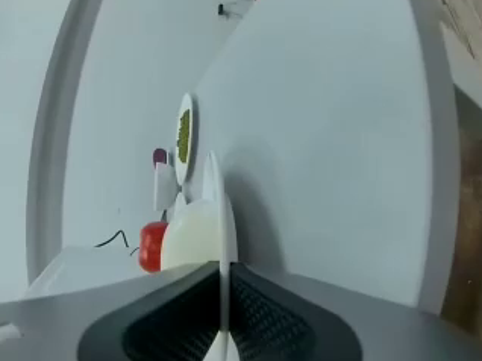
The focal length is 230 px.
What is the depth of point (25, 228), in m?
0.948
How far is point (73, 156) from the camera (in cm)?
121.7
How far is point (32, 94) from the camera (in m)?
1.027
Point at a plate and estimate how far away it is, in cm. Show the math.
Location: (187, 111)
Edges: (183, 184), (187, 95)
Size in pixels = √((187 − 183)² + (184 − 95)²) = 89 px
Real size ≈ 14.3 cm
Depth = focal length × real size / size in pixels = 230 × 14.3 / 89 = 37.0 cm
